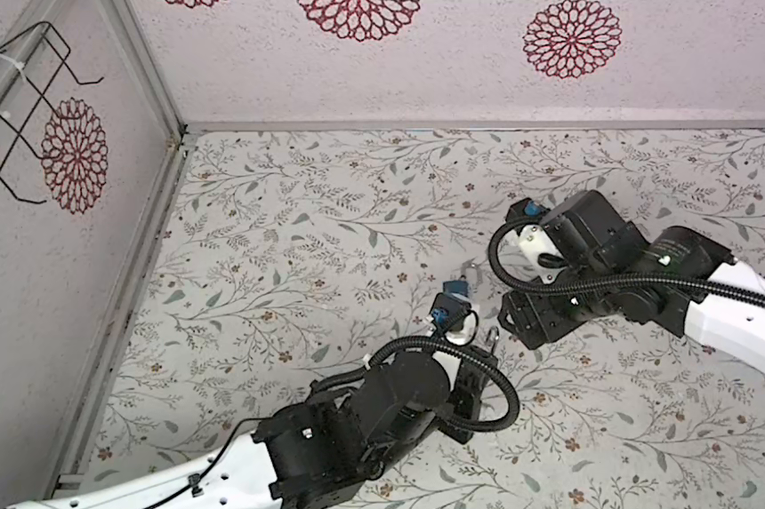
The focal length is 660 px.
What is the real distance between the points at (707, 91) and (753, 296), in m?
0.806
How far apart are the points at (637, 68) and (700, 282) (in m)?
0.757
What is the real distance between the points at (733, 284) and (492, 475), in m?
0.463
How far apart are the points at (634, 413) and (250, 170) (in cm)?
74.9
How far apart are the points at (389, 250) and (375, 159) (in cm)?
20.0
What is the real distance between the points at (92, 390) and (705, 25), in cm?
111.3
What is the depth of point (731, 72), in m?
1.207
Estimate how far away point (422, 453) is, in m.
0.860
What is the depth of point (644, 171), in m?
1.169
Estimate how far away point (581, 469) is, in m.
0.849
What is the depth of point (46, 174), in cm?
90.3
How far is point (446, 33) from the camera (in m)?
1.133
